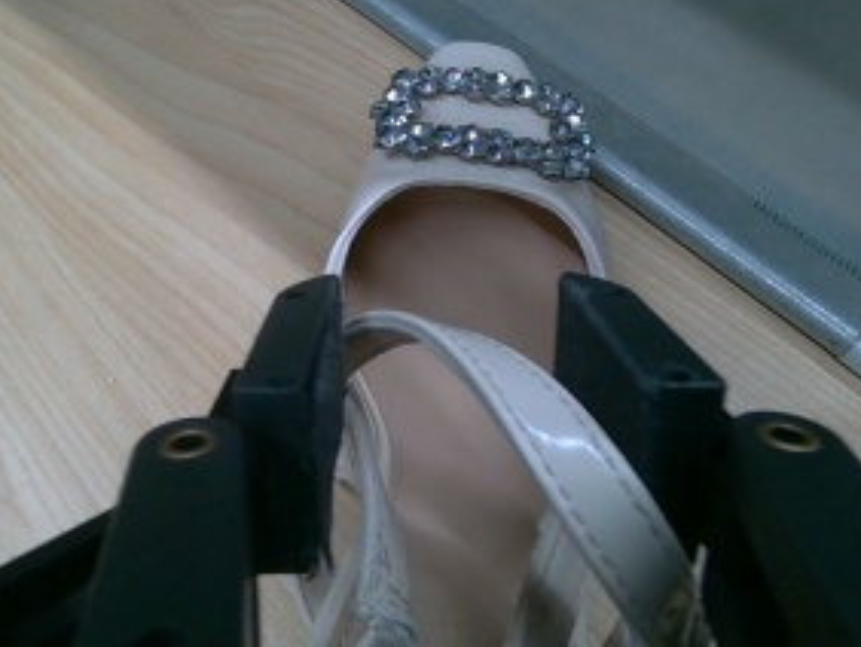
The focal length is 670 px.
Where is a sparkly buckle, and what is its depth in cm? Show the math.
Location: (407, 135)
Edges: (378, 102), (592, 135)
Size in the image = sqrt((592 - 378)^2 + (135 - 102)^2) = 217 px
Real size ≈ 5.6 cm
Depth = focal length * real size / size in the image = 670 * 5.6 / 217 = 17.3 cm
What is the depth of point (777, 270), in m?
0.192
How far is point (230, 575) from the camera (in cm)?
5.1
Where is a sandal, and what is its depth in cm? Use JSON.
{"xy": [480, 450], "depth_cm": 17.8}
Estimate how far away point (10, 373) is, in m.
0.188
